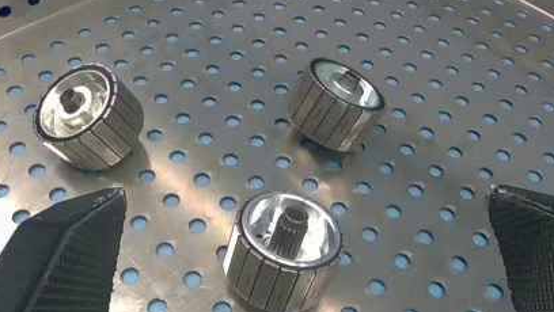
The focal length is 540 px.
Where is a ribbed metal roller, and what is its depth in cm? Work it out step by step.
Location: (285, 240)
Edges: (263, 308), (301, 196)
Apparent size = √((301 − 263)² + (308 − 196)²) = 118 px
True size ≈ 4.1 cm
Distance = focal length × true size ÷ apparent size = 540 × 4.1 ÷ 118 = 18.8 cm
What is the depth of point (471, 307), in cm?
19.7
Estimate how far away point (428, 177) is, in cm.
23.6
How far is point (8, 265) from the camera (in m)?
0.070
